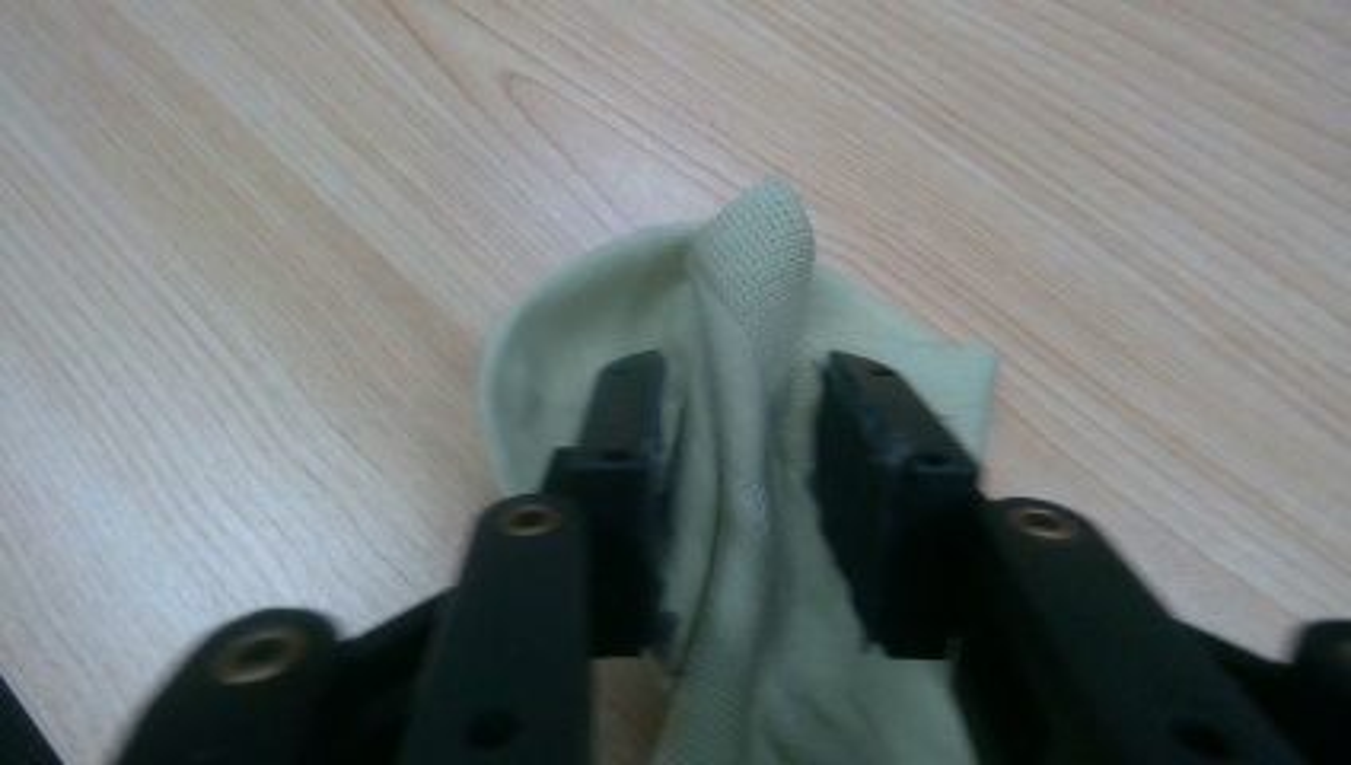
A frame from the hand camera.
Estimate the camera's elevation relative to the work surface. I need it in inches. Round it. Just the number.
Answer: 4
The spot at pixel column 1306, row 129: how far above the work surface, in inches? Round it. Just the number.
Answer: 0
